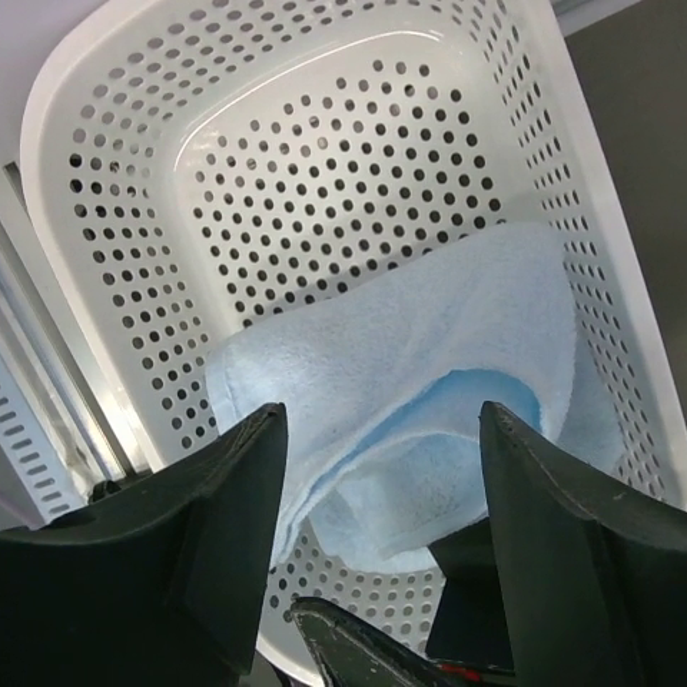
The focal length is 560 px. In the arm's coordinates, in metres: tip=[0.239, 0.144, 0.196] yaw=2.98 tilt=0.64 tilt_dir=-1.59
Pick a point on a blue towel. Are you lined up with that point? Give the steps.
Blue towel: pixel (385, 371)
Where the gripper would land if it went straight down: (404, 345)
Gap right in the picture ≈ -0.007 m
Gap up in the picture ≈ -0.010 m
Picture right, in the arm's axes = (cos(yaw), sin(yaw)) = (cos(2.98), sin(2.98)) = (-0.987, 0.161)
Picture up, in the arm's axes = (-sin(yaw), cos(yaw)) = (-0.161, -0.987)
Move = gap right × picture right + gap up × picture up = -0.007 × (-0.987, 0.161) + (-0.010) × (-0.161, -0.987) = (0.009, 0.009) m
Goal = tip + move = (0.239, 0.144) + (0.009, 0.009) = (0.248, 0.153) m
Distance to move = √(0.009² + 0.009²) = 0.013 m
Lined up (within 0.02 m)? 0.013 < 0.02, so yes
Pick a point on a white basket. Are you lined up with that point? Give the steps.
White basket: pixel (235, 161)
Where the gripper would land if it went straight down: (404, 345)
Gap right in the picture ≈ -0.103 m
Gap up in the picture ≈ 0.080 m
Picture right, in the arm's axes = (cos(yaw), sin(yaw)) = (cos(2.98), sin(2.98)) = (-0.987, 0.161)
Picture up, in the arm's axes = (-sin(yaw), cos(yaw)) = (-0.161, -0.987)
Move = gap right × picture right + gap up × picture up = -0.103 × (-0.987, 0.161) + 0.080 × (-0.161, -0.987) = (0.089, -0.096) m
Goal = tip + move = (0.239, 0.144) + (0.089, -0.096) = (0.328, 0.048) m
Distance to move = √(0.089² + (-0.096)²) = 0.131 m
Lined up (within 0.02 m)? 0.131 ≥ 0.02, so no
